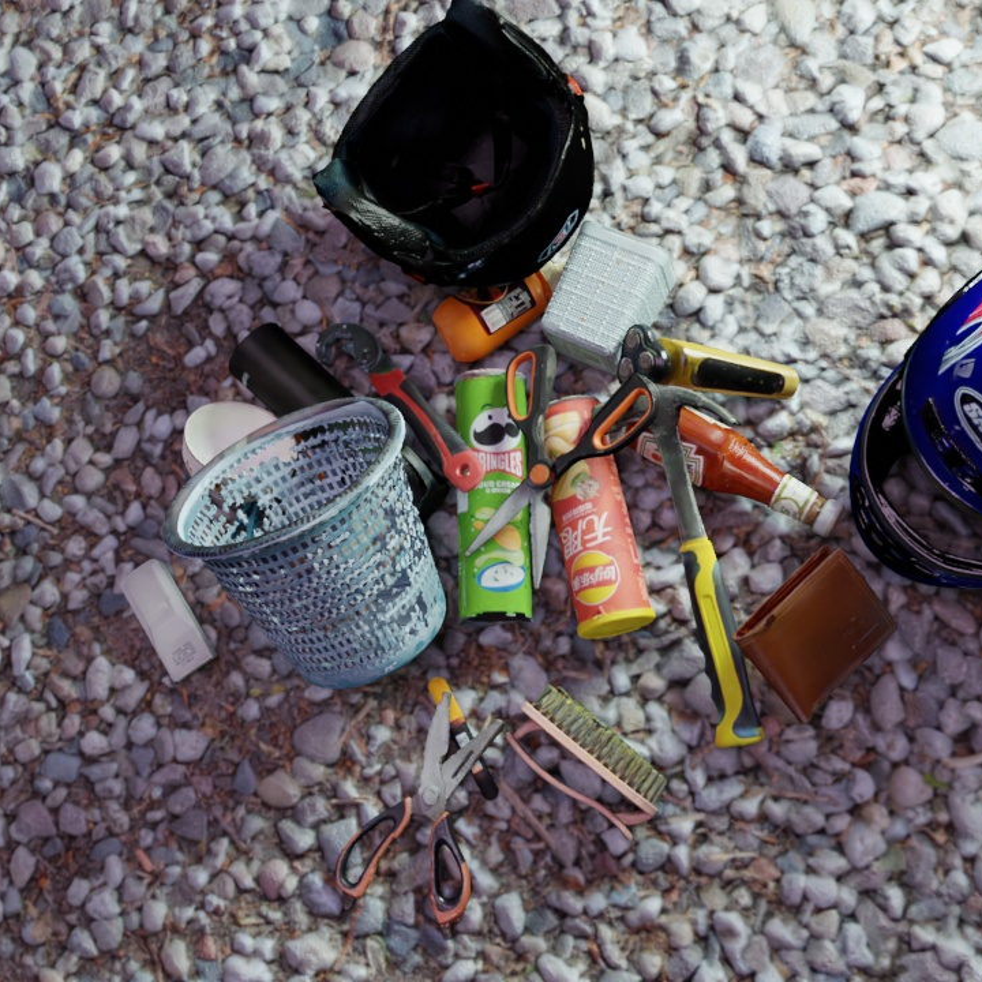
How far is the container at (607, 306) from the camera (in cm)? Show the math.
Edges: (634, 236), (582, 363)
Physical span across the line of sight ~ 12.9 cm
Span in the image = sqrt((634 - 582)**2 + (363 - 236)**2) = 137 px
Focal length ~ 1250 px
Distance = focal length * physical span / span in the image = 1250 * 12.9 / 137 = 117.7 cm
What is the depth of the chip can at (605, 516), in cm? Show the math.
Edges: (556, 400), (618, 636)
Physical span across the line of sight ~ 22.4 cm
Span in the image = sqrt((618 - 556)**2 + (636 - 400)**2) = 244 px
Distance = focal length * physical span / span in the image = 1250 * 22.4 / 244 = 114.8 cm
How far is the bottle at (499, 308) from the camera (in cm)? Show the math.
Edges: (432, 318), (560, 274)
Physical span across the line of sight ~ 13.3 cm
Span in the image = sqrt((560 - 432)**2 + (318 - 274)**2) = 135 px
Distance = focal length * physical span / span in the image = 1250 * 13.3 / 135 = 123.1 cm
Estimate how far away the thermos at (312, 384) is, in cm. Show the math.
Edges: (240, 341), (439, 506)
Physical span across the line of sight ~ 25.0 cm
Span in the image = sqrt((439 - 240)**2 + (506 - 341)**2) = 259 px
Distance = focal length * physical span / span in the image = 1250 * 25.0 / 259 = 120.7 cm
